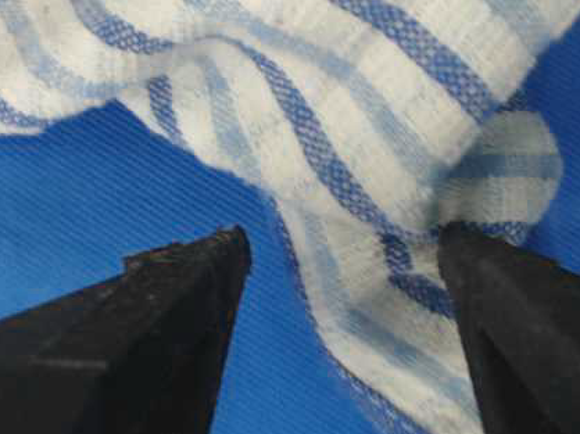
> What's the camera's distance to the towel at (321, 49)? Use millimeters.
159 mm
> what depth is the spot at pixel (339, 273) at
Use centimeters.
17.4 cm
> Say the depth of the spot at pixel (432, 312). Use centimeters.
17.4 cm
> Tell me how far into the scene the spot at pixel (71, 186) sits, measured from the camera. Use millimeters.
194 mm
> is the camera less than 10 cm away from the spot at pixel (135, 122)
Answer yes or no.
No
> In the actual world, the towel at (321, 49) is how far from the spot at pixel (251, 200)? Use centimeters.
4.3 cm
